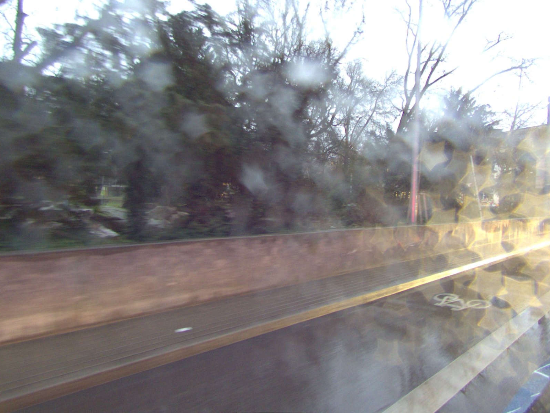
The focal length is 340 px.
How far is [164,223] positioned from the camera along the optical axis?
19.3 ft

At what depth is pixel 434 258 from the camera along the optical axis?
8500 mm

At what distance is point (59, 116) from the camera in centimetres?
659

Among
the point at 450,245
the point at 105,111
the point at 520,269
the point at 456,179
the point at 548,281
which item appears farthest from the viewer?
the point at 548,281

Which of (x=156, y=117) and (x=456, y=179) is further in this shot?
(x=456, y=179)

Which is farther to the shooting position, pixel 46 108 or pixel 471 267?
pixel 471 267

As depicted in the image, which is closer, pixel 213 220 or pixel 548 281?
pixel 213 220

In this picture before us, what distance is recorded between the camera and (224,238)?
627 centimetres

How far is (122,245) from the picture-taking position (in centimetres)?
661

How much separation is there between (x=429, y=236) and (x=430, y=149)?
32.1 ft

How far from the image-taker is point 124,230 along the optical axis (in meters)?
6.65

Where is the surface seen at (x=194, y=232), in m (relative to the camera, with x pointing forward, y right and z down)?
(6.04, -1.43, 0.44)

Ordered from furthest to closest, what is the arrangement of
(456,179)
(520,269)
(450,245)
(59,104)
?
(456,179) → (450,245) → (520,269) → (59,104)

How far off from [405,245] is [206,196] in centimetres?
475

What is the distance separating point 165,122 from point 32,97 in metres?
1.99

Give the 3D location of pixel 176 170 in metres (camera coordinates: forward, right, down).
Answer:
(5.92, -1.73, -0.60)

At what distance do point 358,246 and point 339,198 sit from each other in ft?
24.4

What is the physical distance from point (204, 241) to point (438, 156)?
14.8 meters

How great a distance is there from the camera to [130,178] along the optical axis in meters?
7.72

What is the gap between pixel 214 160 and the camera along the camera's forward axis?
636cm

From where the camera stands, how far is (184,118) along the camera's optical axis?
19.2 feet

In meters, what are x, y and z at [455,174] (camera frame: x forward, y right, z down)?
(15.76, 8.29, -1.41)

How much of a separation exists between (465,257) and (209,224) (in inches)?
262
